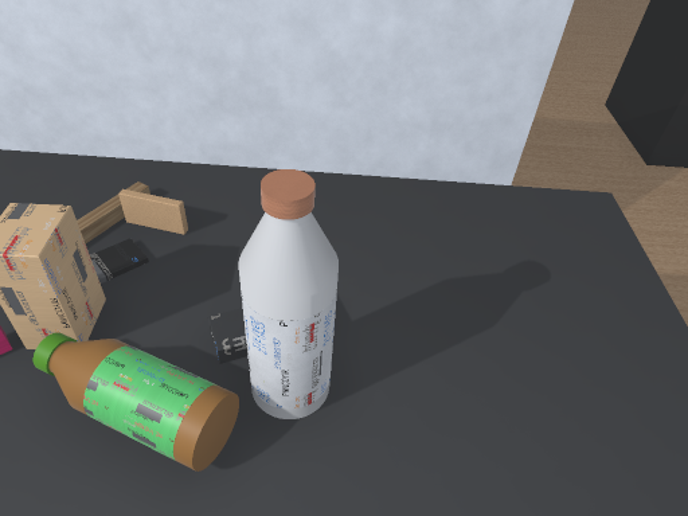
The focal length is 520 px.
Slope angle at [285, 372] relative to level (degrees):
90
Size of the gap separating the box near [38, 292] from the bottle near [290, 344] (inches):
5.7
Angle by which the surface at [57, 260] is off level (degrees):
90
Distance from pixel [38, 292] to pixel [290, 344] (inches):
7.8
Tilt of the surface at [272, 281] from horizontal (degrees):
65
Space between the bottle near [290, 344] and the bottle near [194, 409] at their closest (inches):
0.6
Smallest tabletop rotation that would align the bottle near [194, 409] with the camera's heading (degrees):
69
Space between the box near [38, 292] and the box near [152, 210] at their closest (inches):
4.0
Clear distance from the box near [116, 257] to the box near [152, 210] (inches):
1.1
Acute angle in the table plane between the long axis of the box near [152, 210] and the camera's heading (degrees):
80
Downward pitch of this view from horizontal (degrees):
43
